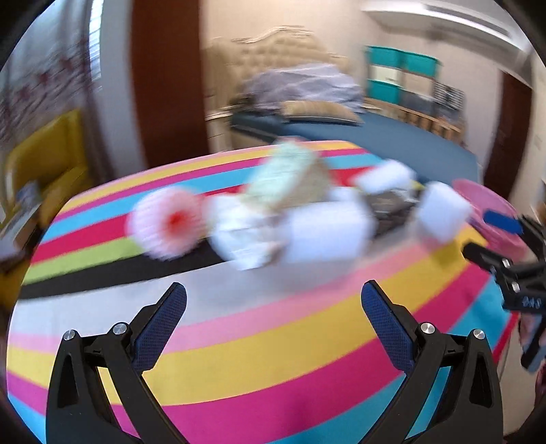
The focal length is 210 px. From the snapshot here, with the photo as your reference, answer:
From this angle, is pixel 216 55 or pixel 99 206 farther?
pixel 216 55

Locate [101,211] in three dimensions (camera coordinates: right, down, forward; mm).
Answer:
(-325, -26, 294)

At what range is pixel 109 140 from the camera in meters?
1.019

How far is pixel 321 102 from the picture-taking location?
1.256 meters

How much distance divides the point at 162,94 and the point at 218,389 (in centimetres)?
75.9

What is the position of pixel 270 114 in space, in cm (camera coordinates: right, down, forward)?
(-3.6, -84.7, 145.2)

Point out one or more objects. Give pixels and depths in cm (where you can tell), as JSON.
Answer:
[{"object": "white foam block", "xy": [327, 232], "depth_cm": 18.5}, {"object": "striped tablecloth", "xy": [259, 345], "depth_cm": 14.4}, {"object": "pale carton", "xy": [283, 178], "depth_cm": 19.3}, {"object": "pink foam net", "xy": [167, 222]}]

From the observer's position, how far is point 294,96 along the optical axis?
1490 millimetres

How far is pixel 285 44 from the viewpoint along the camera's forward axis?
1.596 meters

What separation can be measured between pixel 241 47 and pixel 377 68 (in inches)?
91.72

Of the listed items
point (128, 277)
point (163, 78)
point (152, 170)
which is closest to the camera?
point (128, 277)

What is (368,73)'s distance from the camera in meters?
2.555

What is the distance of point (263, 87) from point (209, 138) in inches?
40.98

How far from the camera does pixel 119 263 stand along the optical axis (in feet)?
0.667

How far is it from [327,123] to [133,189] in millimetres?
1268

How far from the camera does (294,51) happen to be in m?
1.690

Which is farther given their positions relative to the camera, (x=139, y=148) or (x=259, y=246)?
(x=139, y=148)

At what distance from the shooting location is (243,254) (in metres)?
0.182
